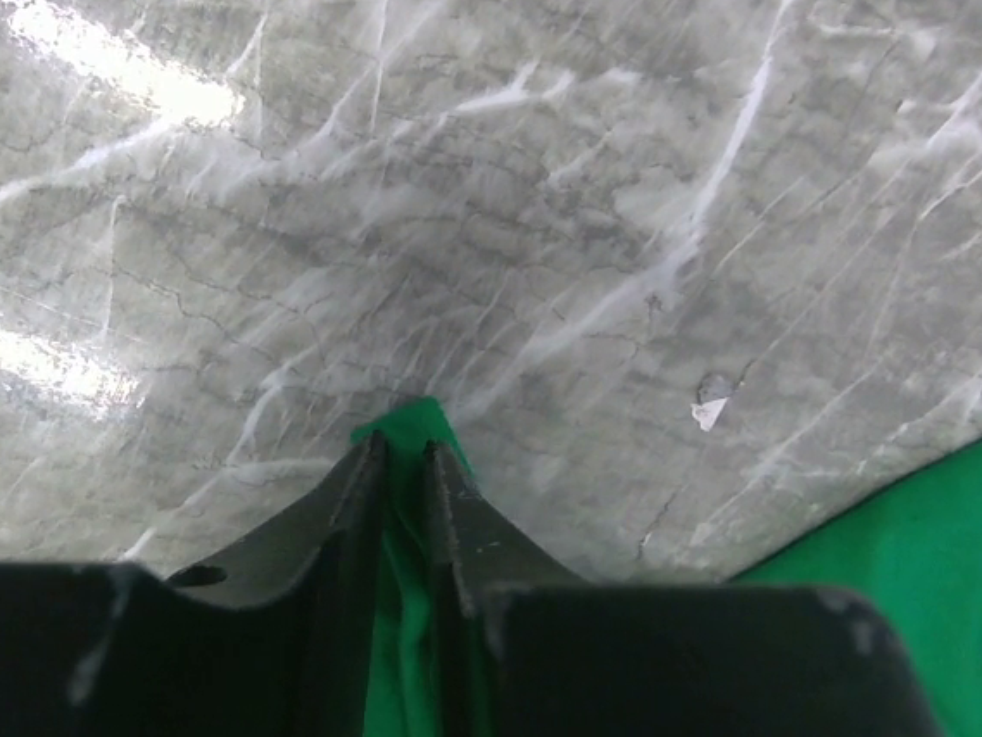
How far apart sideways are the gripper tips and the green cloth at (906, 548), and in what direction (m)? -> Roughly 0.139 m right.
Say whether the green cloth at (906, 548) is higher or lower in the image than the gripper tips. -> The green cloth at (906, 548) is lower in the image.
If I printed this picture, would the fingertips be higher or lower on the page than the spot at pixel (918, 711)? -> In the picture, the fingertips appear higher than the spot at pixel (918, 711).
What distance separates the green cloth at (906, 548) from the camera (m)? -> The depth is 0.187 m.
